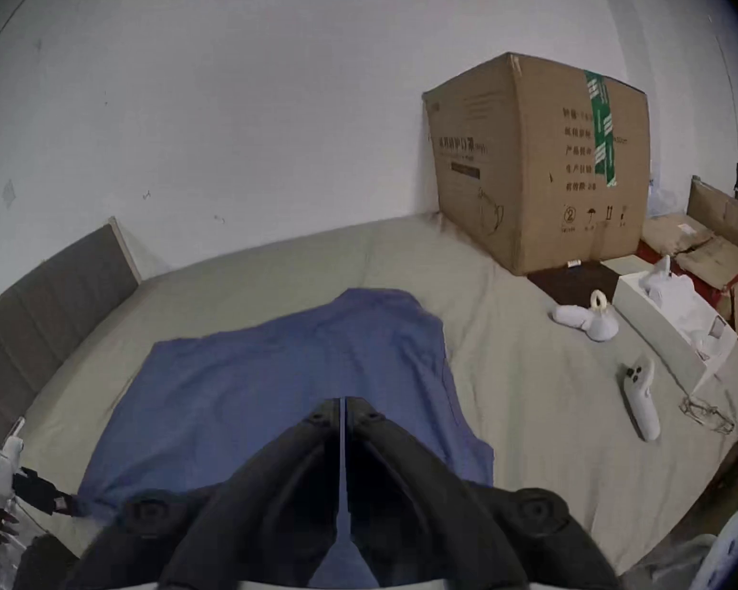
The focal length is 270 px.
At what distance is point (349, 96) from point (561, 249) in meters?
0.872

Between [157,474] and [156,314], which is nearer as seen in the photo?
[157,474]

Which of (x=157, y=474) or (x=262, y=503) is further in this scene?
(x=157, y=474)

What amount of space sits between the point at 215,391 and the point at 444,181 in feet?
3.221

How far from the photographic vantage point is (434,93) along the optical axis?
2.508 ft

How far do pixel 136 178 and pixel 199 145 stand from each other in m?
0.374

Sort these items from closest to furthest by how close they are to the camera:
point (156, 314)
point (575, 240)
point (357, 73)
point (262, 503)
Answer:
point (262, 503)
point (575, 240)
point (156, 314)
point (357, 73)

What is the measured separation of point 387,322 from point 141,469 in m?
0.491

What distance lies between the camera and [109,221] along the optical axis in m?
0.867

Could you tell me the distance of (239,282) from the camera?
2.592 ft

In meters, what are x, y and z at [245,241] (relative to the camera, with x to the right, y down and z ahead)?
(-0.535, -0.236, 1.080)

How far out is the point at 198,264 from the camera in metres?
1.047

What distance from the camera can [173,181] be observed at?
0.893 metres

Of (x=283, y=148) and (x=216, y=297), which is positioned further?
(x=283, y=148)

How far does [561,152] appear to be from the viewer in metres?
0.441

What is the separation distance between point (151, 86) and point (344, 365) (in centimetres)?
132.9

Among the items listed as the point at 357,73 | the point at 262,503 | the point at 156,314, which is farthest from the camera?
the point at 357,73

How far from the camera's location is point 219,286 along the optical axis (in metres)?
0.798

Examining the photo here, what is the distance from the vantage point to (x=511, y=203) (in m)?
0.549

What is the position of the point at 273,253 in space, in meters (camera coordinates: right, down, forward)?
(-0.357, -0.158, 0.966)

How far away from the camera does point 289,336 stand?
515mm

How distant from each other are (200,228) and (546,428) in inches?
51.76

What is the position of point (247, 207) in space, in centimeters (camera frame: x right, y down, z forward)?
(-49.9, -36.6, 100.7)
